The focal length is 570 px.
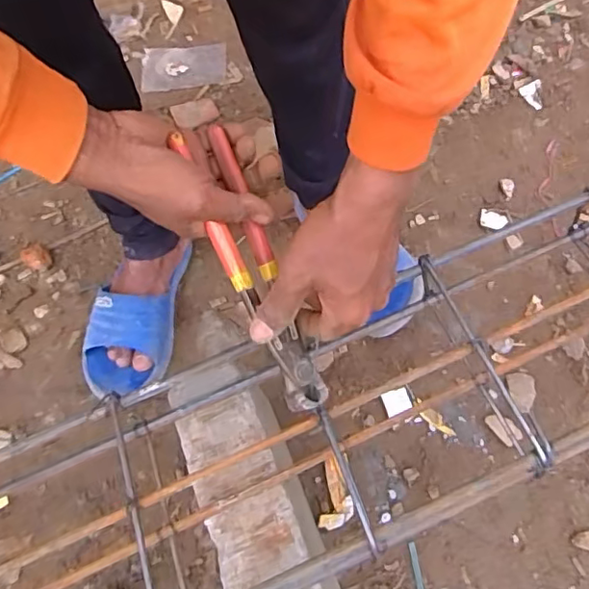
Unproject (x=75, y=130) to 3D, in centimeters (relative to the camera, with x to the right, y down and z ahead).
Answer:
(-13.3, -10.3, 36.6)

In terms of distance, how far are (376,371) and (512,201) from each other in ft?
1.091

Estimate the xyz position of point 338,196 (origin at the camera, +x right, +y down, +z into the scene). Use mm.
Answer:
(29, -62, 358)

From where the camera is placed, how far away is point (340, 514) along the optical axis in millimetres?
680

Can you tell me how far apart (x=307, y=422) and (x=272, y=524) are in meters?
0.110

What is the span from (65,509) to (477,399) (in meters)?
0.514

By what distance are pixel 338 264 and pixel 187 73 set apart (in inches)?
31.22

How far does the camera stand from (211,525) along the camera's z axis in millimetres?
516

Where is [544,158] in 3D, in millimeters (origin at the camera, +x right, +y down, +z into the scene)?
(391, -213, 848)

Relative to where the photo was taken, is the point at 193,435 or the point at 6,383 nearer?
the point at 193,435

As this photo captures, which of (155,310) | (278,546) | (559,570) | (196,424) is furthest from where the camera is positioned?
(155,310)

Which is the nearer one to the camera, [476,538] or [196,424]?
[196,424]

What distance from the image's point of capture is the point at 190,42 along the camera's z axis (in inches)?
41.75

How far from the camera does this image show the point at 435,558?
0.652 m

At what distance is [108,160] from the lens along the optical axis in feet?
1.219

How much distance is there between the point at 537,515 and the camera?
649 millimetres

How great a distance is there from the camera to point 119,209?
75.8 centimetres

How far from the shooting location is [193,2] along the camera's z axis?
3.519 feet

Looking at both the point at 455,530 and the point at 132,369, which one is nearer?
the point at 455,530

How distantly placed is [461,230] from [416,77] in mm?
554

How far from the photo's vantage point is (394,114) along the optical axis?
1.016 ft

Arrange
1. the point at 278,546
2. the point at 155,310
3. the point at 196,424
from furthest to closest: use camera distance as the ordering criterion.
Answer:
the point at 155,310 > the point at 196,424 > the point at 278,546

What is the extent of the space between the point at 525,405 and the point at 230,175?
47.8cm
